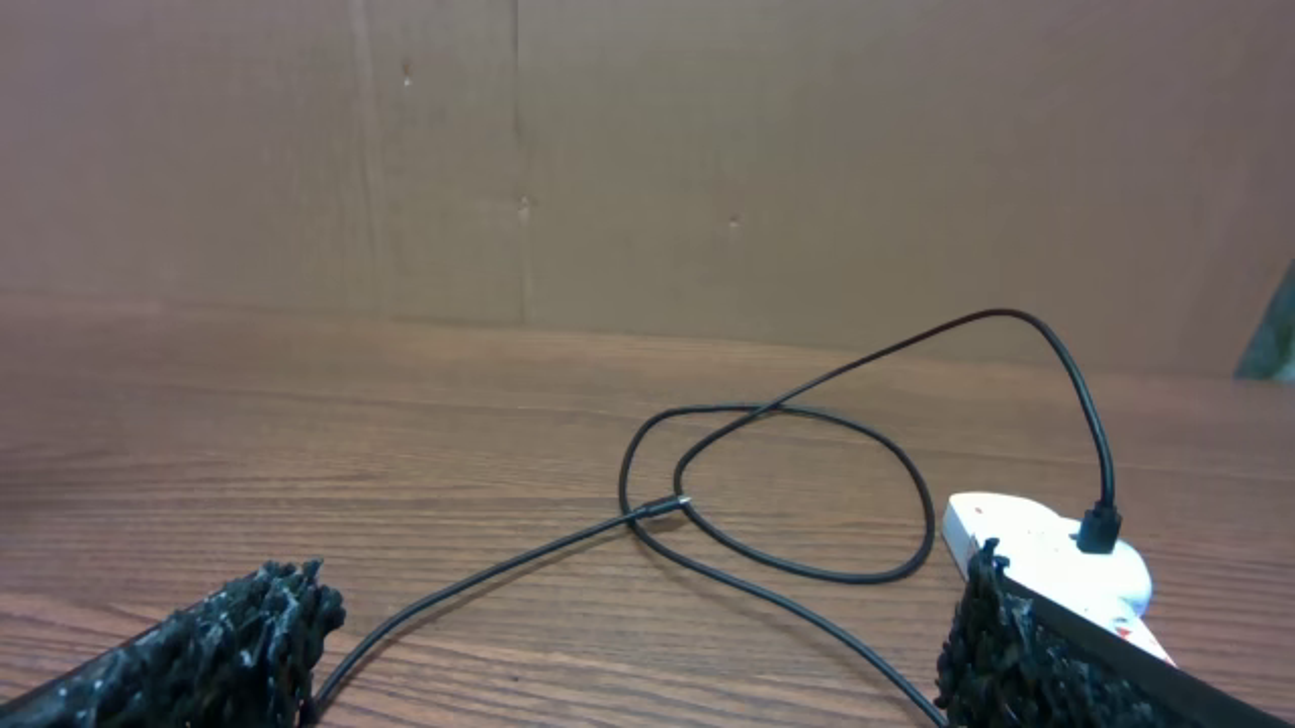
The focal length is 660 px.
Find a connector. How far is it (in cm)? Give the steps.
Pixel: (1099, 526)
Edges: (1093, 552), (1106, 505)
Apparent size = sqrt((1106 - 1093)**2 + (552 - 505)**2) = 49 px
True size ~ 2.2 cm
Distance from the camera = focal length * true size / apparent size = 660 * 2.2 / 49 = 29.6 cm
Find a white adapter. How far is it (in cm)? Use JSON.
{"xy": [1095, 583], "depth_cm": 28.0}
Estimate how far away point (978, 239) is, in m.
0.575
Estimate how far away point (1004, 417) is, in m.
0.515
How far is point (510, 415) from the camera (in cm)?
49.3
